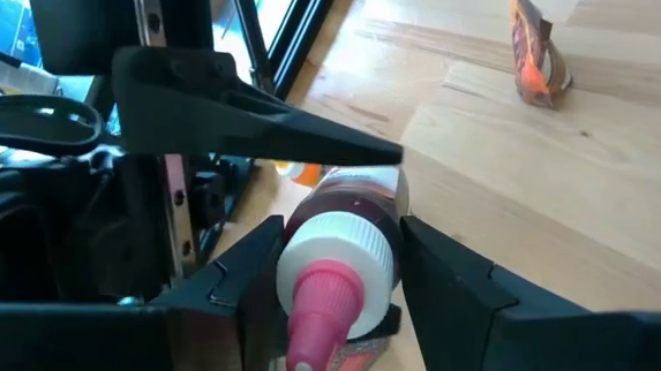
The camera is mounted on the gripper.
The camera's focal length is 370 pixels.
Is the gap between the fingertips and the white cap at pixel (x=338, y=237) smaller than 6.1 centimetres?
Yes.
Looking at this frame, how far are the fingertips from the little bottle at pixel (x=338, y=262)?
29 millimetres.
